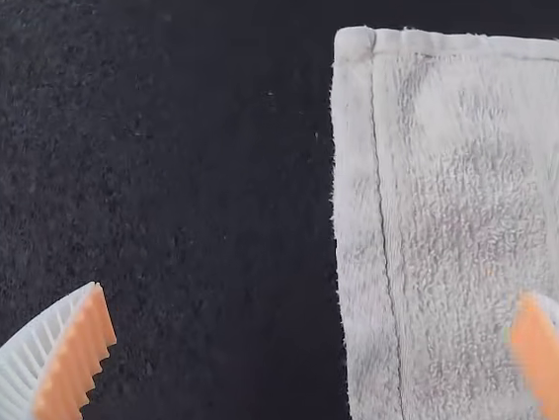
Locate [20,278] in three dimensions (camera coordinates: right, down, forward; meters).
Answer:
(-0.088, 0.023, 0.161)

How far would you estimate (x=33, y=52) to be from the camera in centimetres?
19.5

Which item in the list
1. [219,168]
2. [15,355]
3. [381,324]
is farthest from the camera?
[219,168]

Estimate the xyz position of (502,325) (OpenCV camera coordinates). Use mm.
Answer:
(63, 33, 142)

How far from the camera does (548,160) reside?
0.521 ft

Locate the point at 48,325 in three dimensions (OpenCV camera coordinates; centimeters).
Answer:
(-5.1, 2.5, 10.6)

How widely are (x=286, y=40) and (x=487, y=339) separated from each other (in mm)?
119

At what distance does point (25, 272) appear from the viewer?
162mm

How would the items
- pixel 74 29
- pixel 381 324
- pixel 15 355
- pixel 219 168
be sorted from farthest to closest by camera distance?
pixel 74 29 → pixel 219 168 → pixel 381 324 → pixel 15 355

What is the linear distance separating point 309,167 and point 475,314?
66 millimetres

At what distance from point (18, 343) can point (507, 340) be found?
128mm

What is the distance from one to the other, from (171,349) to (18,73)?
5.13 inches

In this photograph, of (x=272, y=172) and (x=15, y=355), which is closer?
(x=15, y=355)

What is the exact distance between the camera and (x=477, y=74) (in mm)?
173

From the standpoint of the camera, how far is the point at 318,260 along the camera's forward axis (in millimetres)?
155

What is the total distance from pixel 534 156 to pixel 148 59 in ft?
0.453

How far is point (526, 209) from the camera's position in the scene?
15.4 cm

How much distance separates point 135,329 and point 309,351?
2.02 inches

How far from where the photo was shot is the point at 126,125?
0.580 feet

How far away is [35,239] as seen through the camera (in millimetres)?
165

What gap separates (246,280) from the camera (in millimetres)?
155

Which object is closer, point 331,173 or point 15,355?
point 15,355

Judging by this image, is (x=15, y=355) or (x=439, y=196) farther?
(x=439, y=196)
